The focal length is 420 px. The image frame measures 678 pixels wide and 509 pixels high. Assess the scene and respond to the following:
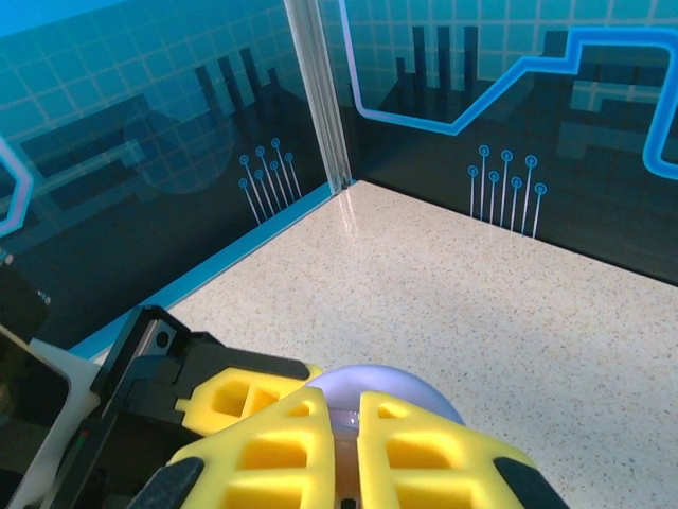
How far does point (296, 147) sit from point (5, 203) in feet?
1.574

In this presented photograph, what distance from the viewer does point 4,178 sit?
53.4 centimetres

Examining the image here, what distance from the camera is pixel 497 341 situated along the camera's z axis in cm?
51.1

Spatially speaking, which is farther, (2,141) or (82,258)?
(82,258)

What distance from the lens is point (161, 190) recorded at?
26.72 inches

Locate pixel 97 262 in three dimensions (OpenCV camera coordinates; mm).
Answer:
(-384, 6, 651)

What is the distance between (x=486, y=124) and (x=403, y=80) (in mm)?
160

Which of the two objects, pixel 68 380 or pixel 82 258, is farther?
pixel 82 258

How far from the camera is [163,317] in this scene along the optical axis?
0.151 meters

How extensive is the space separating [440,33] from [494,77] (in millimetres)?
102

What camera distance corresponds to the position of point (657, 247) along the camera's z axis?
517 mm

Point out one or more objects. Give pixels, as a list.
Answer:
- pale rounded dome [387, 385]

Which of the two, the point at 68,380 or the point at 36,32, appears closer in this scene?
the point at 68,380

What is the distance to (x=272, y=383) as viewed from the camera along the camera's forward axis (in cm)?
12.3

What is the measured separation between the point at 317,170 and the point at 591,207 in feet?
1.741

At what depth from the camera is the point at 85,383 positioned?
0.421 feet

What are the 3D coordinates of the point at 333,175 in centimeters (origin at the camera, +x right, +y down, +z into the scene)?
(-1.6, -18.1, 90.4)

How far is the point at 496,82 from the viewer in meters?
0.556
